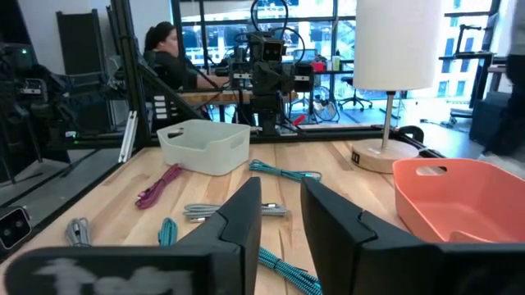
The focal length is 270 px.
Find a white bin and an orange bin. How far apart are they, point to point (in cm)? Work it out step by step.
White bin: pixel (210, 148), depth ~ 54.8 cm
Orange bin: pixel (460, 197), depth ~ 41.0 cm
Difference in the image plane ~ 42.0 cm
Depth difference = 54.8 - 41.0 = 13.8 cm
Total distance = sqrt(difference in the image plane**2 + depth difference**2) = sqrt(42.0**2 + 13.8**2) = 44.2 cm
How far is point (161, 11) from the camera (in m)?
3.592
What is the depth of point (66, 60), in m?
3.452
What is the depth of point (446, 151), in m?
2.934
